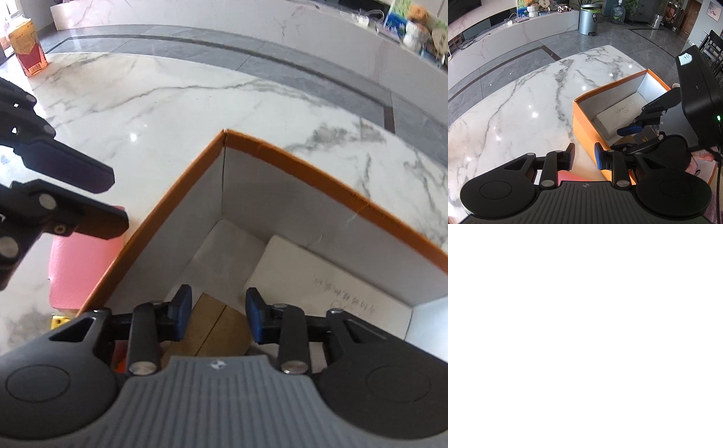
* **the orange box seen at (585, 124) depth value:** 19.5 cm.
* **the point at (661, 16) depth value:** 221.5 cm.
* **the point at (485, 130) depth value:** 26.8 cm.
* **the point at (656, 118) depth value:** 16.6 cm.
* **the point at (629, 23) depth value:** 202.5 cm.
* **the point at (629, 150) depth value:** 16.2 cm.
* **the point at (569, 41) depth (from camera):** 131.8 cm.
